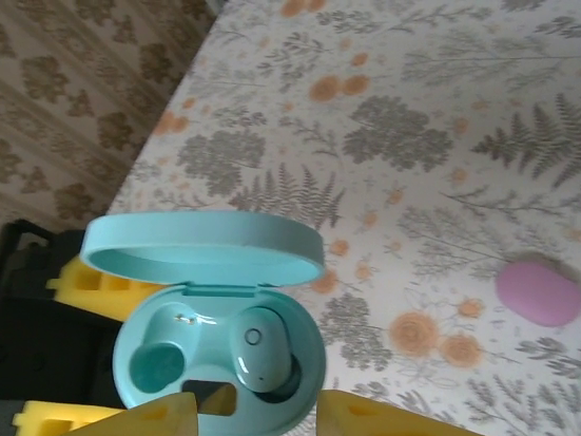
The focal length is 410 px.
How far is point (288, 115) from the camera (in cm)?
54.7
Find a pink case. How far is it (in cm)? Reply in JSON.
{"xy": [541, 292], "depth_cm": 31.9}
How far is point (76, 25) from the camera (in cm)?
61.1
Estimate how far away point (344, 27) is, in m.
0.550
